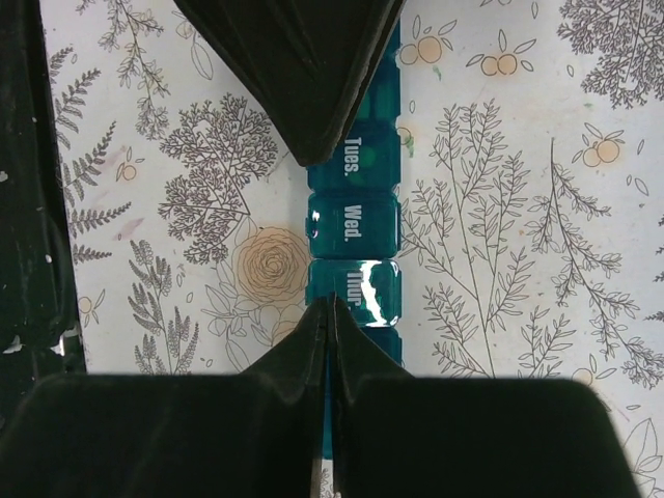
Find the distance between the surface at <569, 156> and the camera. Roughly is fine. Reply in plain English.

Roughly 19 centimetres.

Q: distance between the surface at <209, 268> and the surface at <552, 39>? Roughly is fine. Reply in plain English.

My estimate is 20 centimetres.

The surface at <67, 340> is how far from the camera? Roughly is fine. Reply in plain English.

Roughly 22 centimetres.

Depth to the surface at <209, 268>, please. Roughly is fine. Reply in plain English.

About 20 centimetres from the camera.

How far back from the lens is the surface at <580, 90>? Roughly is fine. Reply in plain English.

About 19 centimetres from the camera.

From the surface at <95, 123>, how far is the surface at <67, 340>? Roughly is fine. Reply in plain English.

I'd say 12 centimetres.

